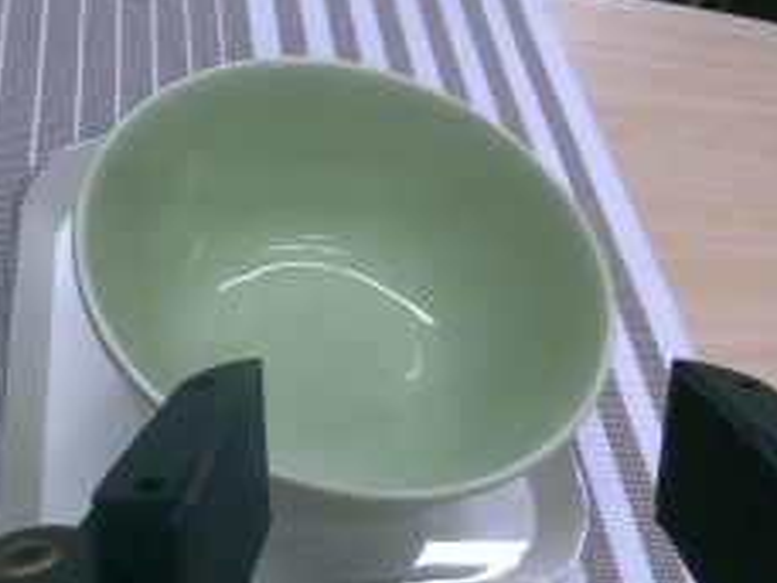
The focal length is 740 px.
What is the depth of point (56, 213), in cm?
22.0
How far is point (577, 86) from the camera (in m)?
0.340
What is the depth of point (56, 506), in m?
0.182
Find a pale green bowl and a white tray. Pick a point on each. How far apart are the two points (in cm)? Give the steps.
Pale green bowl: pixel (328, 230), depth ~ 21.8 cm
White tray: pixel (478, 554), depth ~ 20.6 cm
Gap in the image plane ~ 10.2 cm
Depth gap = 21.8 - 20.6 = 1.2 cm
Total distance = sqrt(gap in the image plane**2 + depth gap**2) = sqrt(10.2**2 + 1.2**2) = 10.3 cm
